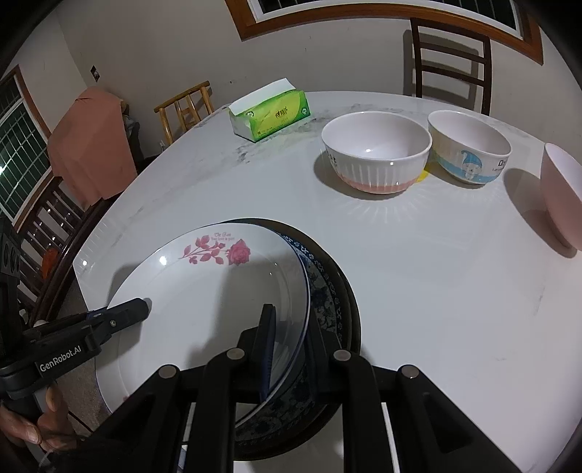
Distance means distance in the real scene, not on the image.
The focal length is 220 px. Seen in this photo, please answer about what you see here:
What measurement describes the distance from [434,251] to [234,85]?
1.413 meters

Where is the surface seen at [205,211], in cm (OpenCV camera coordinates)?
(-11.1, -5.4, 28.5)

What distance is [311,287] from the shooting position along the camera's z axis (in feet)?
0.535

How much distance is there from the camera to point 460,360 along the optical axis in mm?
112

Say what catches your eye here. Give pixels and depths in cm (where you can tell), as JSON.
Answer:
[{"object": "pink bowl", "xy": [562, 197]}, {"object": "pink rose", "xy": [239, 252], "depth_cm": 17.5}, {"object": "blue patterned plate", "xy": [324, 298], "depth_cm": 15.2}, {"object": "blue cartoon", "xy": [469, 146]}]

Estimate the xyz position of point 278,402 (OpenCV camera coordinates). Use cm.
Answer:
(-0.6, 9.3, 11.6)

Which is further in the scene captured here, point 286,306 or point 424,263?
point 424,263

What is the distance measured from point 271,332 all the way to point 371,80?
1.150 metres

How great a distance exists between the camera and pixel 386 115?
210mm

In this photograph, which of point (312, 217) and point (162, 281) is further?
point (312, 217)

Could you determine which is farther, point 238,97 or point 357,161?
point 238,97

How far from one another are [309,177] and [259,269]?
0.156 metres

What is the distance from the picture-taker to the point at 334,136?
0.220 meters

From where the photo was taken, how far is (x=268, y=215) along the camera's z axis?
245 mm

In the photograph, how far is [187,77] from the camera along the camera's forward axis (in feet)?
3.502

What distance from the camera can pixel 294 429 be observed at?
10.0cm

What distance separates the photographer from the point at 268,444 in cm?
9.6
